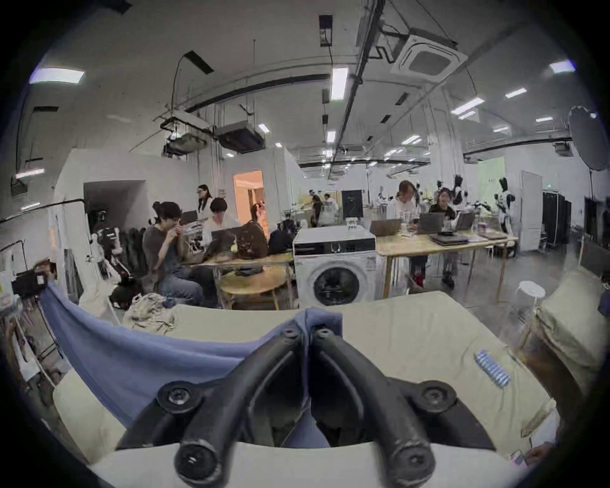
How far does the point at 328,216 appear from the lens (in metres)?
5.64

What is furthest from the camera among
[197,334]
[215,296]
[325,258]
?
[215,296]

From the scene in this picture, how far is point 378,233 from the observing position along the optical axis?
60.14 inches

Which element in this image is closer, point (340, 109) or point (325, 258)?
point (325, 258)

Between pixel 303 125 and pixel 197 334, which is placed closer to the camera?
pixel 197 334

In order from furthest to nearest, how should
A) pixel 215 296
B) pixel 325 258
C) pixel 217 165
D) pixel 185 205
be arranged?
pixel 217 165
pixel 185 205
pixel 215 296
pixel 325 258

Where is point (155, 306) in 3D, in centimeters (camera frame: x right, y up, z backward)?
(-86.9, -36.4, -77.6)

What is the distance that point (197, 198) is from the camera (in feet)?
17.23

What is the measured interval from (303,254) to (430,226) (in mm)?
1224

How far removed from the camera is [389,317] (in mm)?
741

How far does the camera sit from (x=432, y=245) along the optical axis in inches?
46.58

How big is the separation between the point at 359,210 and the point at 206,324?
713.0 cm

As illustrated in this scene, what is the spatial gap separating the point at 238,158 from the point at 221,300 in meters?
5.48

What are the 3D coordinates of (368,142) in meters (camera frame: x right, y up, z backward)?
(2.793, 4.515, -6.863)

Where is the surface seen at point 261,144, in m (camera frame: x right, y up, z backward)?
(-1.461, 3.400, -5.443)

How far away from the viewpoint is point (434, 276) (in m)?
2.05

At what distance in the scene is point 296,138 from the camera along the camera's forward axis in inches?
251.80

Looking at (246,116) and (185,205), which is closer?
(185,205)

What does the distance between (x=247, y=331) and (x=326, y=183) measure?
7.26m

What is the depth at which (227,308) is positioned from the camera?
1708mm

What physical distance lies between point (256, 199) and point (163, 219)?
4.93 m

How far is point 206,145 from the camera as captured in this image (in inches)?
192.67

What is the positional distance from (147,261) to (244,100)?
6163mm
